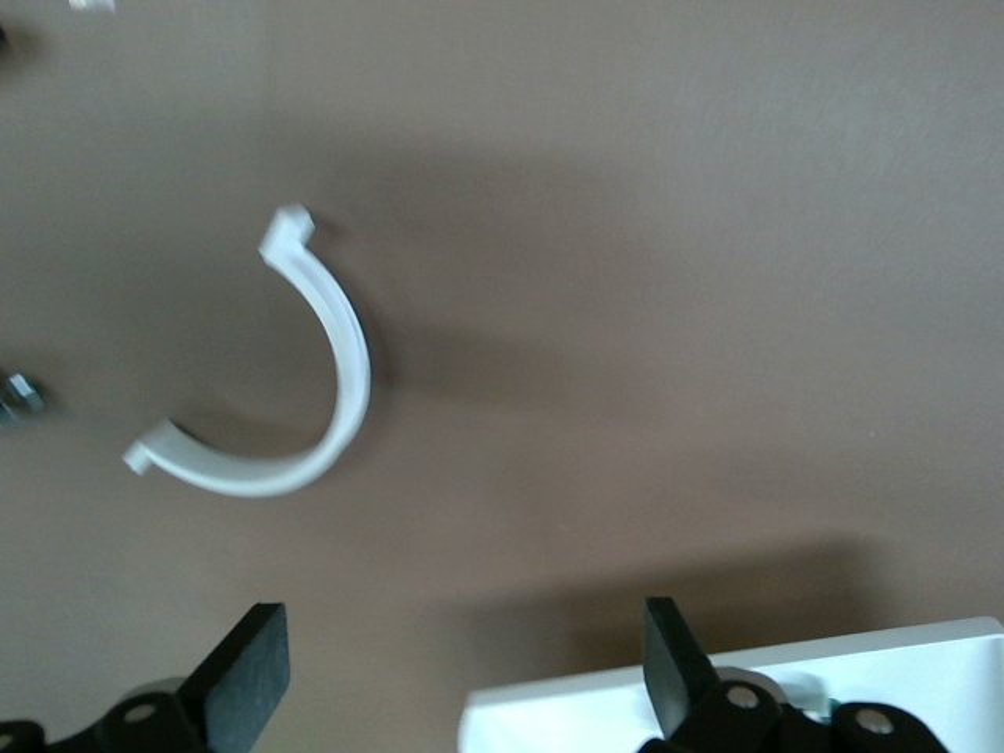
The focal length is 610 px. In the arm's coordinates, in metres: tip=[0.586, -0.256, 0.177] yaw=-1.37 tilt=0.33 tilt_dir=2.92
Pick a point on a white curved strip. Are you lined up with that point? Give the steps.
White curved strip: pixel (165, 446)
Spot straight below the gripper: (532, 374)
Gap right in the picture ≈ -0.220 m
Gap up in the picture ≈ -0.048 m
Picture right, in the arm's axes = (cos(yaw), sin(yaw)) = (cos(-1.37), sin(-1.37)) = (0.199, -0.980)
Picture up, in the arm's axes = (-sin(yaw), cos(yaw)) = (0.980, 0.199)
Move = gap right × picture right + gap up × picture up = -0.220 × (0.199, -0.980) + (-0.048) × (0.980, 0.199) = (-0.091, 0.206) m
New position = tip + move = (0.586, -0.256) + (-0.091, 0.206) = (0.495, -0.050) m
Length of the move = √((-0.091)² + 0.206²) = 0.225 m
Lined up (within 0.02 m)? 0.225 ≥ 0.02, so no
